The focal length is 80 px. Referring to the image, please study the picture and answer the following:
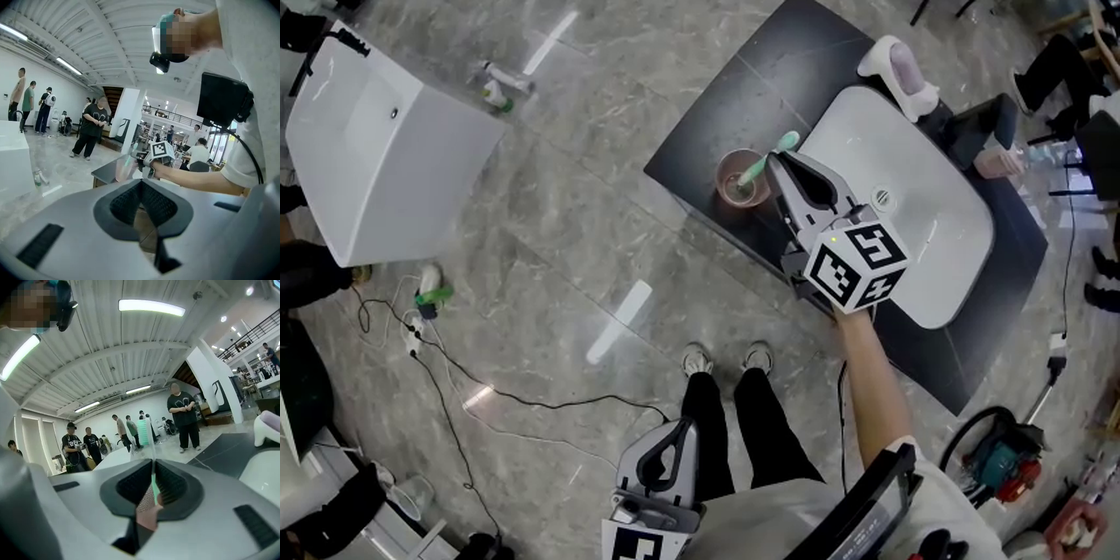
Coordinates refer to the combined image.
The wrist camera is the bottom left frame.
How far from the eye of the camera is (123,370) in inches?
94.27

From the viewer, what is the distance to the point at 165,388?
4073mm

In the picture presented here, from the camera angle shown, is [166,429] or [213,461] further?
[166,429]

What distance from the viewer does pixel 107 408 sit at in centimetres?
386.0

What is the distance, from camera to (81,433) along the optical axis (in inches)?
150.96

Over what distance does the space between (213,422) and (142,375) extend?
3.03 m

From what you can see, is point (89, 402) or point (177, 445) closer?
point (177, 445)

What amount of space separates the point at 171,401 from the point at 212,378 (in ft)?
6.51

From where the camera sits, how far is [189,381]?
3.25m

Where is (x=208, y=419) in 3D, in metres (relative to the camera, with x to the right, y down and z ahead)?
(2.173, -0.020, 2.087)

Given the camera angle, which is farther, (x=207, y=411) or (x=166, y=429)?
(x=166, y=429)

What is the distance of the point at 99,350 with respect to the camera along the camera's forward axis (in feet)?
4.67

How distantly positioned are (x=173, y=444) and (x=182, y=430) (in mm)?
1011

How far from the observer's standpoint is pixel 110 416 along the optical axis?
396.0 centimetres

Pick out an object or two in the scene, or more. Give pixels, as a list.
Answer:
- railed mezzanine [251,335]

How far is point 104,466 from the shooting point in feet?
4.04

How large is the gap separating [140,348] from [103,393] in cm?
209.1

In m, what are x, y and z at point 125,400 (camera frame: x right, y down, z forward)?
(-0.709, -0.957, 3.942)
